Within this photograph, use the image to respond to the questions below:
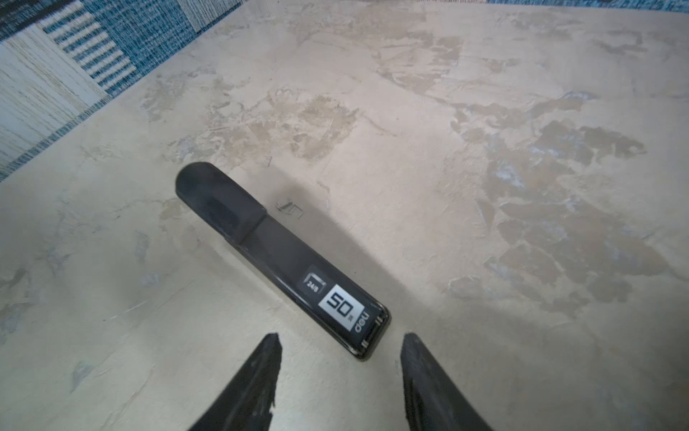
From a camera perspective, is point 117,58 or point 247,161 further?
point 117,58

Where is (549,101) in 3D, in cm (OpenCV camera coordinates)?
(17.9, -8.9, 20.7)

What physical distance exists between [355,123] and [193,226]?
0.179 meters

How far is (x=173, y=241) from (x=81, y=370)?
101 millimetres

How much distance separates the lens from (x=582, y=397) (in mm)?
115

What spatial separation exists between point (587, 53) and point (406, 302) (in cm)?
27.9

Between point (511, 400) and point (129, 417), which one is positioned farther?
point (129, 417)

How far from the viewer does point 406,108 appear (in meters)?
0.240

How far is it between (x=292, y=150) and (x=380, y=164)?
9.2 cm

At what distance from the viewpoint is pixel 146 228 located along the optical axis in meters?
0.234

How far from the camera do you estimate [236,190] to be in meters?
0.144

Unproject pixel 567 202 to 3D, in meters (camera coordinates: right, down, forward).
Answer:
(0.152, -0.006, 0.162)

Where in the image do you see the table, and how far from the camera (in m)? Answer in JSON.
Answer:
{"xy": [484, 111], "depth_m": 0.216}

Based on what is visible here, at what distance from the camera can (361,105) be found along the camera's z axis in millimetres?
257

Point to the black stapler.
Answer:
(275,253)

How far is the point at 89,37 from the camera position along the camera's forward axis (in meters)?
0.405

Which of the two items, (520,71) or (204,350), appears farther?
(520,71)

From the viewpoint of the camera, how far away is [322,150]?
236 millimetres

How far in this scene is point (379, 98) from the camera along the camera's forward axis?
25.6 centimetres
